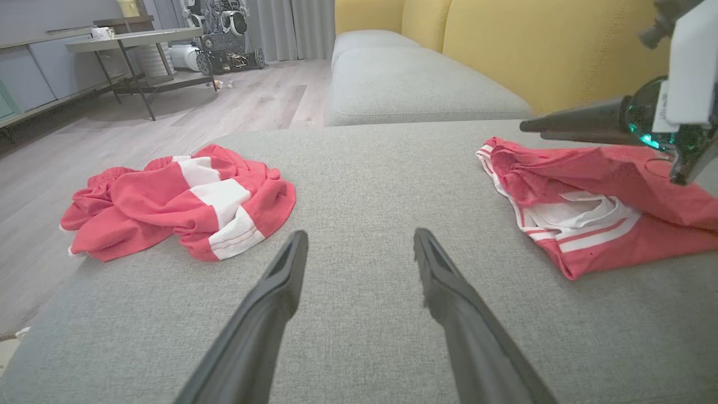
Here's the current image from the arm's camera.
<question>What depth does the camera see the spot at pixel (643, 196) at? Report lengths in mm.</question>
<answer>224 mm, roughly.</answer>
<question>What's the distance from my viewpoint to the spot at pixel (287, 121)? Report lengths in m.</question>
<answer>1.617 m or so.</answer>
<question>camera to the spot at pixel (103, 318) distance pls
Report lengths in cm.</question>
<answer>The depth is 21.5 cm.</answer>
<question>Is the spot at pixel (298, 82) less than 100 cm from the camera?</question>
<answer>no</answer>
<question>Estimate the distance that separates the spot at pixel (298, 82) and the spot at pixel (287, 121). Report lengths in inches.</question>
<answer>~40.2 in</answer>
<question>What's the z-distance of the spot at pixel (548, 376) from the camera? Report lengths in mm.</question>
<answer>Looks like 185 mm.</answer>
